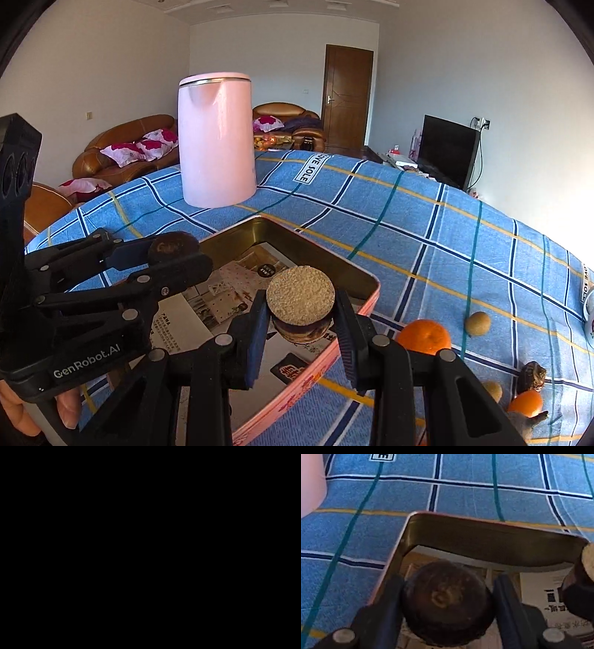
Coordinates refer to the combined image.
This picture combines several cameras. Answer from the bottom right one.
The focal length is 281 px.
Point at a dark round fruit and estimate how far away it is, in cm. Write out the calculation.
Position in the image: (448, 603)
Edge pixels: (402, 603), (493, 603)
Size in pixels = 493 - 402 = 91 px
Physical size ≈ 3.4 cm
Depth = focal length · physical size / size in pixels = 281 · 3.4 / 91 = 10.5 cm
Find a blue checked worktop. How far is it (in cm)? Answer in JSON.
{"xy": [503, 483], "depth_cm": 37.0}
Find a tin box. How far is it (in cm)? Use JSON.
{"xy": [493, 531], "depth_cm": 22.0}
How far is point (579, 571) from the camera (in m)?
0.129
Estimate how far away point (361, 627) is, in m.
0.081
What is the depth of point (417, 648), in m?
0.162
